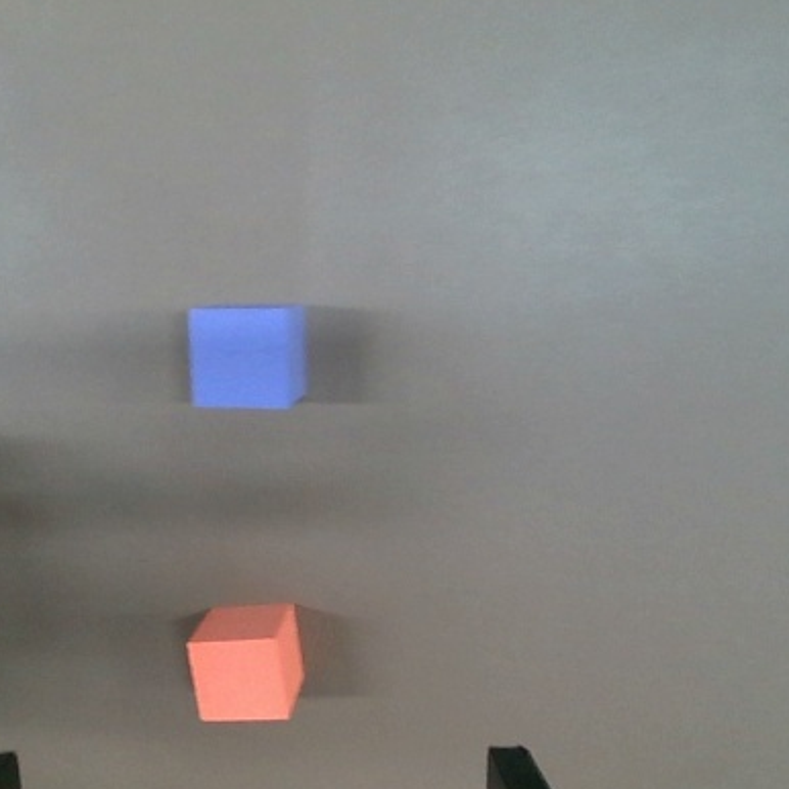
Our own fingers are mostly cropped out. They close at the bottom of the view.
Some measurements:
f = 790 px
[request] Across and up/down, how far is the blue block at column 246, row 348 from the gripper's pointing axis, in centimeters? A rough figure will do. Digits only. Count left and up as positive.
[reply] [2, 10]
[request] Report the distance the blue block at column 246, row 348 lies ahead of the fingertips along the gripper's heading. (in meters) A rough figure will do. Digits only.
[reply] 0.32
